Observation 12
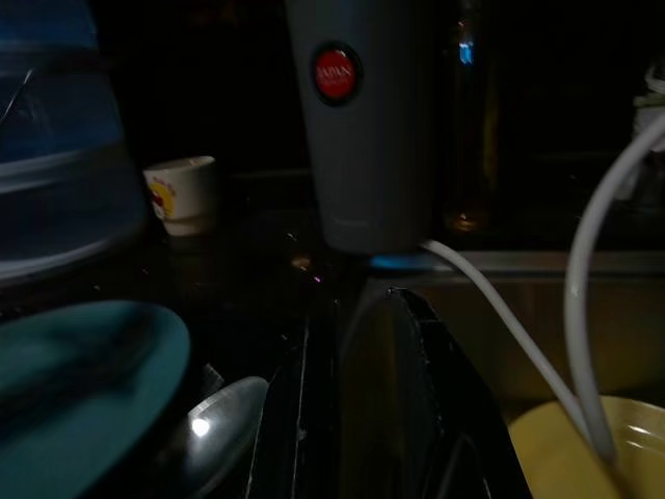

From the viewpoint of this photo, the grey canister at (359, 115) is 331 mm away.
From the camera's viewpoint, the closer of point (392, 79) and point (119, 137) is point (392, 79).
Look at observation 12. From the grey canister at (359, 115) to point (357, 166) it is 43 mm.
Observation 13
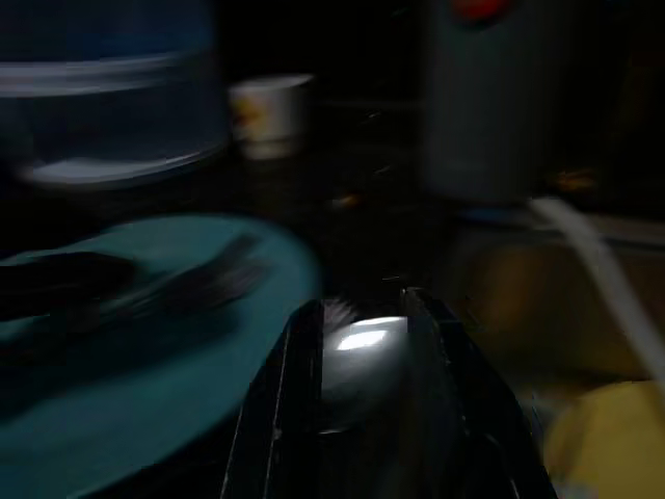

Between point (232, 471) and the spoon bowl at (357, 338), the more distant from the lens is the spoon bowl at (357, 338).
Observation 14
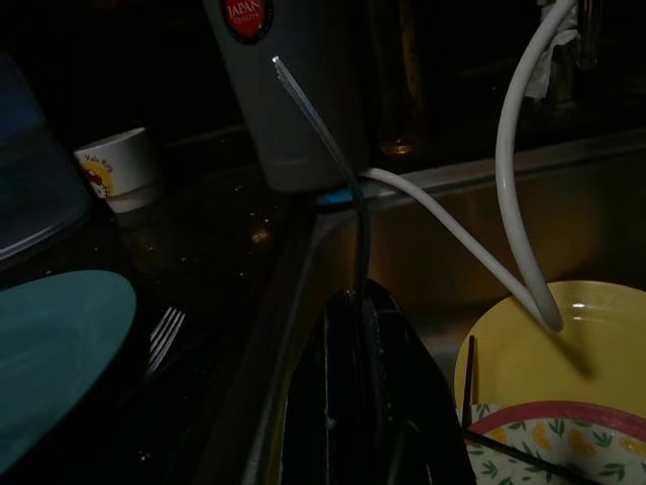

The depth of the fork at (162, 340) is 223 mm.
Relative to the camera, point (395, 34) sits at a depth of 358 mm.
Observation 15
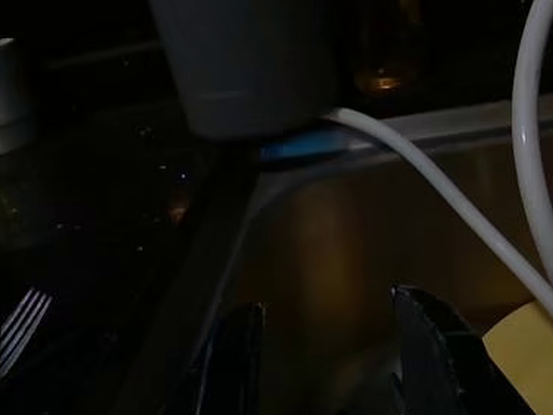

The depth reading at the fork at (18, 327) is 228 mm.
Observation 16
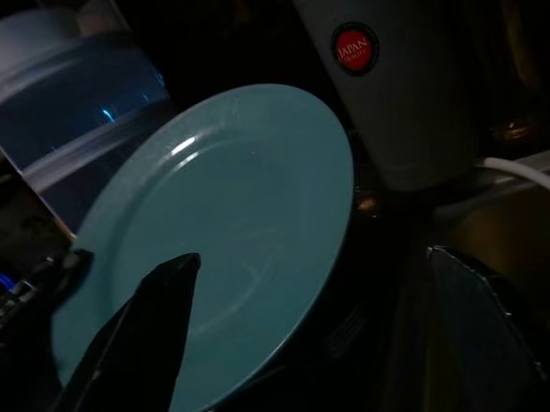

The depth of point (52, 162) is 477 mm.
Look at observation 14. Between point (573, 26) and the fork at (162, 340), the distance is 389 mm.
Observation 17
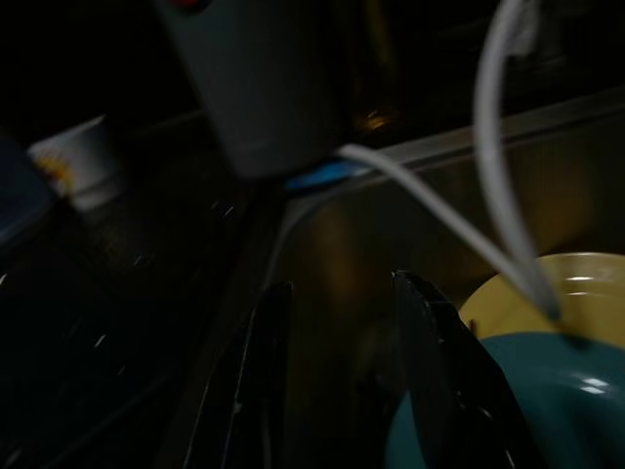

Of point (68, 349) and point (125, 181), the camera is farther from point (125, 181).
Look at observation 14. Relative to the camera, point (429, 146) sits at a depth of 408 mm.
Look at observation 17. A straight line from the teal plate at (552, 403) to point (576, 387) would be 24 mm long.
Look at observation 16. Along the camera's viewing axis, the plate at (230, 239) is 219 mm out.
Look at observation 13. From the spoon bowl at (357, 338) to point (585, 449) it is 286 mm.
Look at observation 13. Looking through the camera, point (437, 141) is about 355 mm away.
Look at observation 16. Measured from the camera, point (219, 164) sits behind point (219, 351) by 85 mm.
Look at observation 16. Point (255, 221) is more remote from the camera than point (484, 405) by 142 mm.
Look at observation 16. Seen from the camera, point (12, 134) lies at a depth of 479 mm.
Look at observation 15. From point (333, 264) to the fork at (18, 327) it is 207 mm.
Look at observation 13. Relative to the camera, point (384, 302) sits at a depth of 240 mm.
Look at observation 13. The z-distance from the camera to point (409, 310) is 105 mm.
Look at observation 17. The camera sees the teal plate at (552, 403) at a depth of 257 mm.
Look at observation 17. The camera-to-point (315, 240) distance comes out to 328 mm.
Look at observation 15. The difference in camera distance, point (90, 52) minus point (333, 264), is 118 mm.
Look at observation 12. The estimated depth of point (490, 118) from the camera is 367 mm.
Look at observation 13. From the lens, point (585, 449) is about 344 mm away.
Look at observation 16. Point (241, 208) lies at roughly 228 mm from the camera.
